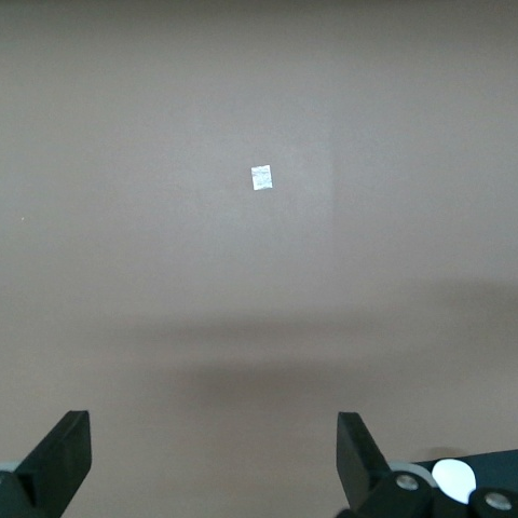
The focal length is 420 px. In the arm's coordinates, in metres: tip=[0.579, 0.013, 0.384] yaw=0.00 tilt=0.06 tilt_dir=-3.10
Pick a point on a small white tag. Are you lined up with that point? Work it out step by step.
Small white tag: at (262, 172)
Spot straight below the gripper: (250, 283)
Error right in the image ≈ 0.018 m
Error up in the image ≈ 0.145 m
Image right, in the arm's axes = (cos(yaw), sin(yaw)) = (cos(0.00), sin(0.00)) = (1.000, 0.000)
Image up, in the arm's axes = (-sin(yaw), cos(yaw)) = (0.000, 1.000)
Move = error right * image right + error up * image up = 0.018 * (1.000, 0.000) + 0.145 * (0.000, 1.000) = (0.018, 0.145) m
New position = tip + move = (0.579, 0.013) + (0.018, 0.145) = (0.597, 0.158) m
Distance to move = sqrt(0.018^2 + 0.145^2) = 0.146 m
Lined up (within 0.02 m)? 0.146 >= 0.02, so no
